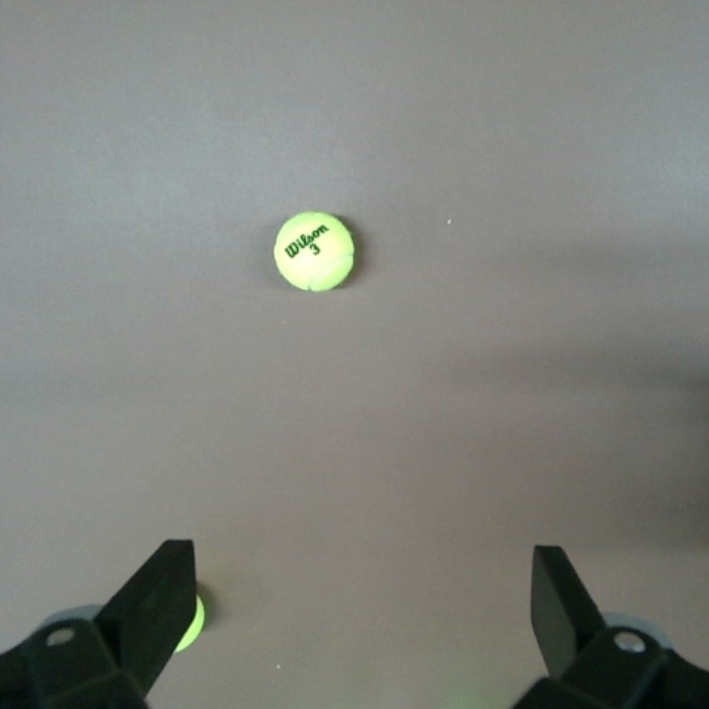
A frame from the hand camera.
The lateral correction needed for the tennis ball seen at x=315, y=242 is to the left.
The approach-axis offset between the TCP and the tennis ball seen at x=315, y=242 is 33 centimetres.
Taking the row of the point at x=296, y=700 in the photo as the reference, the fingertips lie above it.
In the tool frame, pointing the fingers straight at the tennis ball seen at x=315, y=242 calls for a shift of 6 centimetres to the left and 13 centimetres up.
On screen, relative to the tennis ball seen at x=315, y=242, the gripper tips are lower.
